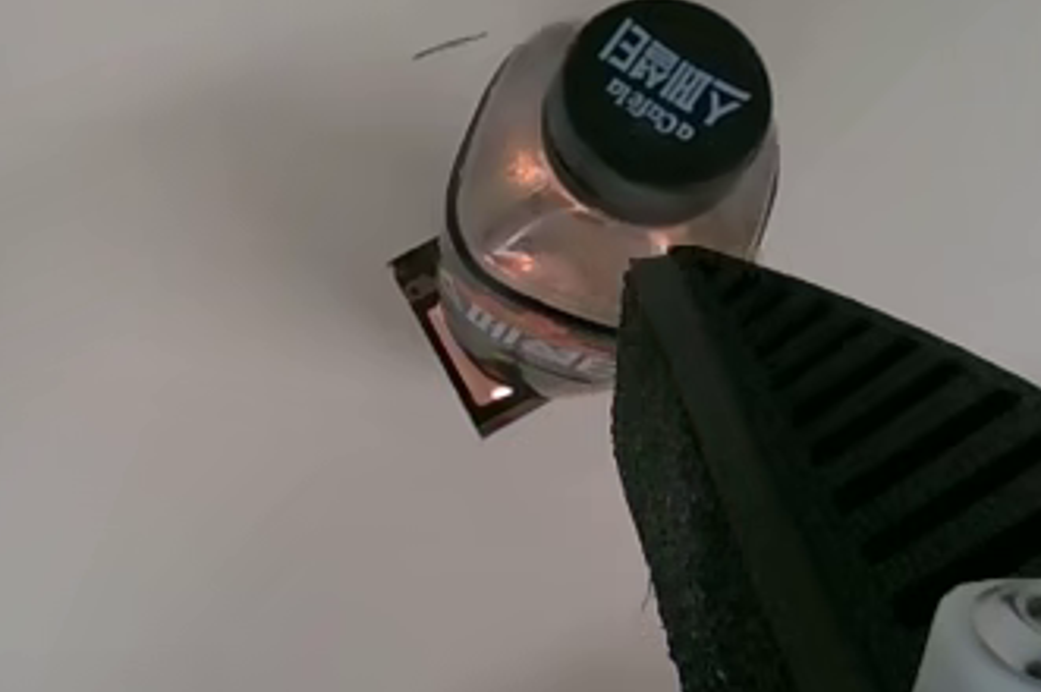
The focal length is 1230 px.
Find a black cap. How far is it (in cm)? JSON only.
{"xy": [658, 114], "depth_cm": 22.3}
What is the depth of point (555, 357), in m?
0.291
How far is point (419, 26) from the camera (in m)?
0.408
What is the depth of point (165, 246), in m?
0.385
